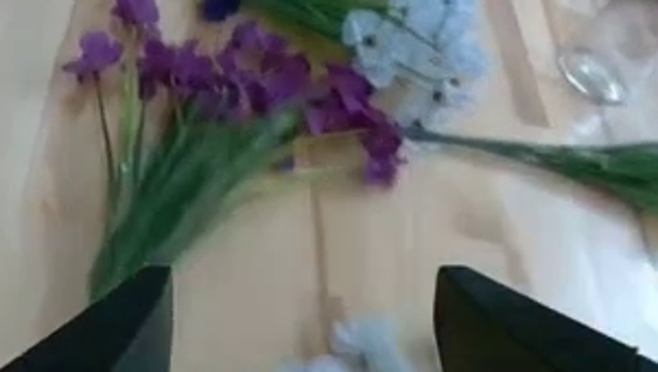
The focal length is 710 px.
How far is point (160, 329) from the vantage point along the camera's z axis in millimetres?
92

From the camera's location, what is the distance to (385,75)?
0.402 metres

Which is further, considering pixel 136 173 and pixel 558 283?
pixel 558 283

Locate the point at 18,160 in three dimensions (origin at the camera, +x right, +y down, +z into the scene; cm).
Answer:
(-14.5, -1.2, 31.6)

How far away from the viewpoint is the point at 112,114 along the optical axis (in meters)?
0.352

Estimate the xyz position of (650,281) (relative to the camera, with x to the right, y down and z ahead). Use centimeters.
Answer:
(18.3, 5.5, 42.7)

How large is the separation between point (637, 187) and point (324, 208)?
21.0 centimetres

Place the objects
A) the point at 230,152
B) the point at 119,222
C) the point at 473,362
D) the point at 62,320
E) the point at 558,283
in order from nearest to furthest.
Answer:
the point at 473,362
the point at 62,320
the point at 119,222
the point at 230,152
the point at 558,283

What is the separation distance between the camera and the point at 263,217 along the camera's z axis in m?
0.351

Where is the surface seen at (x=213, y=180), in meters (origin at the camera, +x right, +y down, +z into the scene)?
(-0.056, -0.003, 0.334)

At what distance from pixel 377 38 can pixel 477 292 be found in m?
0.325

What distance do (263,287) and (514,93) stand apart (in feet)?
0.799

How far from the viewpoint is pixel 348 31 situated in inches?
15.97

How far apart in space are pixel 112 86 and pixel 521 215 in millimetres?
240

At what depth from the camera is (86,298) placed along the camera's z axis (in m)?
0.292

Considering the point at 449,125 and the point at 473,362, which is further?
the point at 449,125

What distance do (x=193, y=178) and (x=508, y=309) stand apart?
0.842 ft

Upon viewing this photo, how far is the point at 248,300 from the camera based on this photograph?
0.321 meters

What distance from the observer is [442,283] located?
108mm

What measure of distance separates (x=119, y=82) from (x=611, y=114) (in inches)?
13.20

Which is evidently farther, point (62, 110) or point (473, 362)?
point (62, 110)

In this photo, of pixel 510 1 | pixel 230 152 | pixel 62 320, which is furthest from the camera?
pixel 510 1

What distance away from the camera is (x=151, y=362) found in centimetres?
8.7
